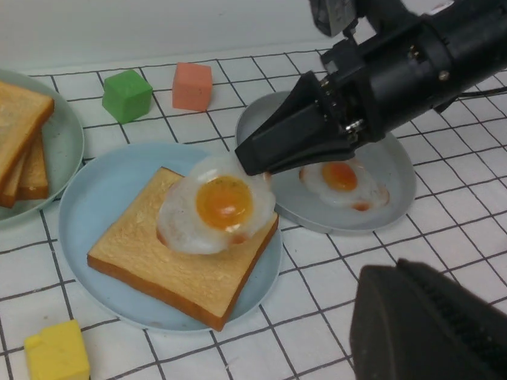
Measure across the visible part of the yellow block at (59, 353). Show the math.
Actual span ~ 3.6 cm
Opposite edges: (27, 361), (85, 348)
Span in pixels = sqrt((85 - 27)**2 + (361 - 348)**2) = 59 px
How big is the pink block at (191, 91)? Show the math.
Actual span ~ 4.8 cm
Opposite edges: (189, 109), (195, 64)
Span in pixels = sqrt((195 - 189)**2 + (109 - 64)**2) = 45 px
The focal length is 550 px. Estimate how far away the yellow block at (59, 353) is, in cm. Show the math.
Depth = focal length * actual span / span in pixels = 550 * 3.6 / 59 = 33.6 cm
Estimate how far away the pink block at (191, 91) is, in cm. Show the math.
Depth = focal length * actual span / span in pixels = 550 * 4.8 / 45 = 58.7 cm
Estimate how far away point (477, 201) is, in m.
0.573
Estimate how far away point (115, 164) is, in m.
0.496
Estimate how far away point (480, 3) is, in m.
0.317
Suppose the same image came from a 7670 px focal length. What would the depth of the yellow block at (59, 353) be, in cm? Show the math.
Depth = focal length * actual span / span in pixels = 7670 * 3.6 / 59 = 468.0 cm
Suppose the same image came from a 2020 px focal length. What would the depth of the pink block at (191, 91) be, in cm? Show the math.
Depth = focal length * actual span / span in pixels = 2020 * 4.8 / 45 = 215.5 cm
